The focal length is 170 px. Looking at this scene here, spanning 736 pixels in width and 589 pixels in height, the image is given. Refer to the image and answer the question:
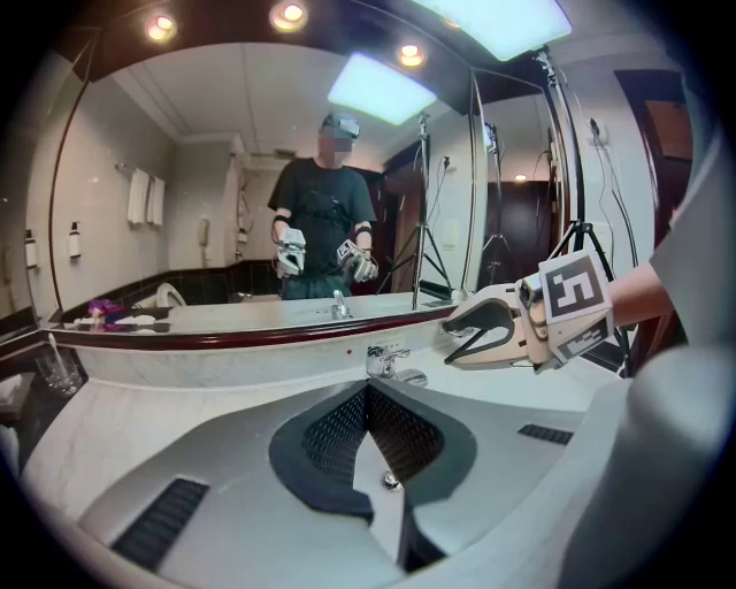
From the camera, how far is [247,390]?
0.293 metres

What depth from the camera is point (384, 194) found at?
6.022 ft

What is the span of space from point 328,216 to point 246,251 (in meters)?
1.594

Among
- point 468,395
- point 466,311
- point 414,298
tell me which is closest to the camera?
point 466,311

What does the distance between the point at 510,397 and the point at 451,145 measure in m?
1.336

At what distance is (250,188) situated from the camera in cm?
163.8

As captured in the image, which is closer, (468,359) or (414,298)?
(468,359)

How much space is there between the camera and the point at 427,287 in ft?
3.719

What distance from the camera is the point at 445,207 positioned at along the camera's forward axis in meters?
0.950

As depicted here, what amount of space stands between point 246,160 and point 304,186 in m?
1.369

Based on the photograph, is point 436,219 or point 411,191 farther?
point 411,191

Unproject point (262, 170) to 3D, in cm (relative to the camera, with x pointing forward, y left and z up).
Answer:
(164.4, 122.8, 145.5)

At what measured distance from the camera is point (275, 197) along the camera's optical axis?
744 millimetres

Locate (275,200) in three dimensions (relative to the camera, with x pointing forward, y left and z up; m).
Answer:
(0.744, 0.445, 0.453)

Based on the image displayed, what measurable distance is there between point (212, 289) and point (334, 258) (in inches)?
53.47

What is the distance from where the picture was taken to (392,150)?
4.991 feet

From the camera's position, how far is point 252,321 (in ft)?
1.926

